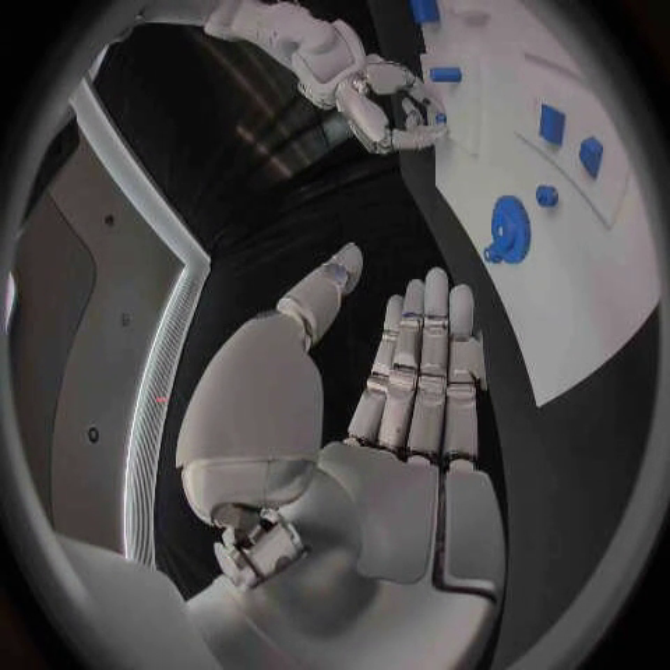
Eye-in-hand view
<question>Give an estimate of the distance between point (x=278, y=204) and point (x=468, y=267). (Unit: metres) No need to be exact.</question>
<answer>1.4 meters</answer>
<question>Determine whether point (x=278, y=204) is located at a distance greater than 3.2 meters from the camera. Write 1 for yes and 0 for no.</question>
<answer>0</answer>
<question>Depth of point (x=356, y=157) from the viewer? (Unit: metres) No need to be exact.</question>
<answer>1.0 meters</answer>
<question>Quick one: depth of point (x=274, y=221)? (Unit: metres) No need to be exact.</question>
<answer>1.3 meters</answer>
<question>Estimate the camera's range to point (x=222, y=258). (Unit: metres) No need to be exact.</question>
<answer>1.4 meters</answer>
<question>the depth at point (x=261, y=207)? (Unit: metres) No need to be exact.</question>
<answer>1.3 meters</answer>
